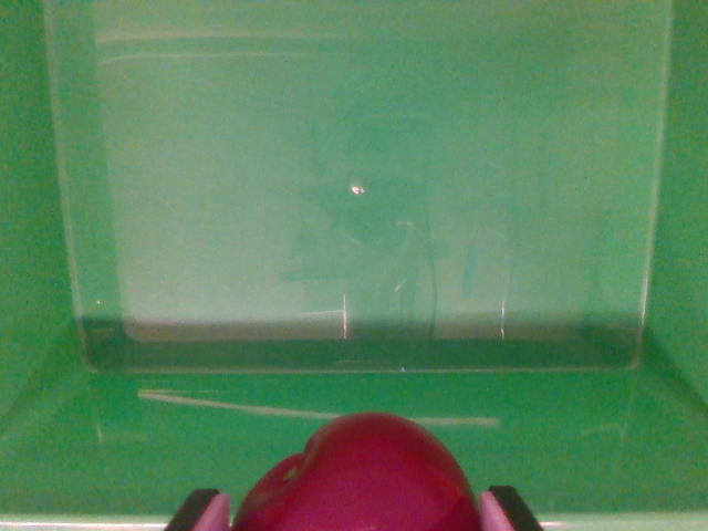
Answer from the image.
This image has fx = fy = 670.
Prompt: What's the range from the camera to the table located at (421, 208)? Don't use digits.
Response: No table in this image

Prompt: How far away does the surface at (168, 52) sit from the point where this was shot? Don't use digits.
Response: Thirty-eight centimetres

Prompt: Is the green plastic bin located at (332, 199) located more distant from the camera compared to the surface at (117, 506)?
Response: Yes

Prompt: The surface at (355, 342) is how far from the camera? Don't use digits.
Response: Forty-one centimetres

